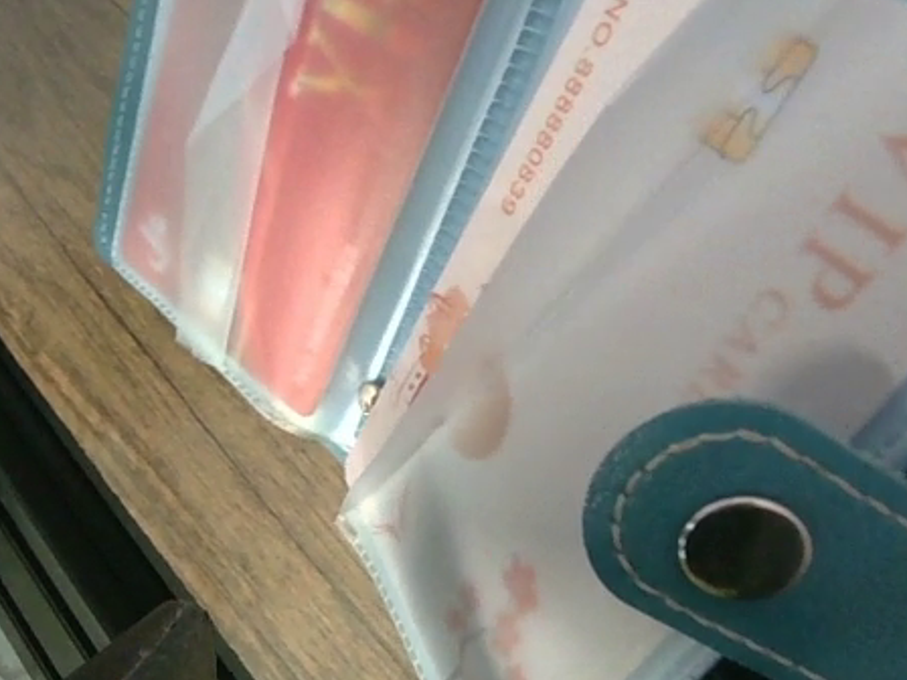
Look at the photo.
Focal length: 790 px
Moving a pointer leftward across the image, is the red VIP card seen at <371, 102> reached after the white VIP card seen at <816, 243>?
yes

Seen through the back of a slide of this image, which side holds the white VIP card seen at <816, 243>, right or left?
left

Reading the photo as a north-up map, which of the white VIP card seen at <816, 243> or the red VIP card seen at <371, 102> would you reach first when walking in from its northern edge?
the red VIP card

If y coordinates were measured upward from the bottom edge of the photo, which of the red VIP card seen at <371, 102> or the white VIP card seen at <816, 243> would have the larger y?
the red VIP card

